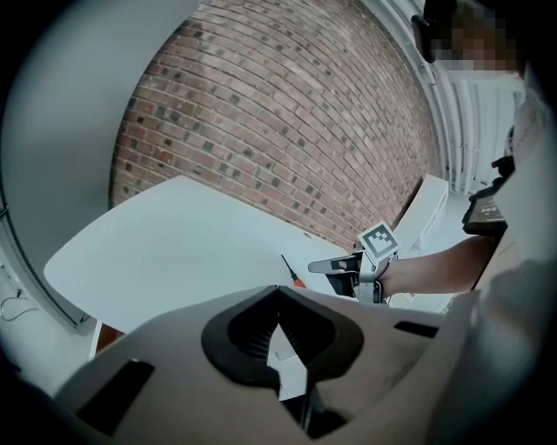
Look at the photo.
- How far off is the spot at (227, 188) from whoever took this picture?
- 60.9 centimetres
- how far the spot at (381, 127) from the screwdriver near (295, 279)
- 109.4 centimetres
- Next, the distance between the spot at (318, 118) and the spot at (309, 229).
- 66.3 centimetres
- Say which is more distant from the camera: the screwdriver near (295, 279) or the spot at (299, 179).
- The spot at (299, 179)
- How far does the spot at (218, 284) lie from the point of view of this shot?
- 21.7 centimetres
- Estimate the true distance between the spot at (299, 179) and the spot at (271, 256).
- 47.5 centimetres
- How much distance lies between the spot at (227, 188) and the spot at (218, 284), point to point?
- 50.5 centimetres
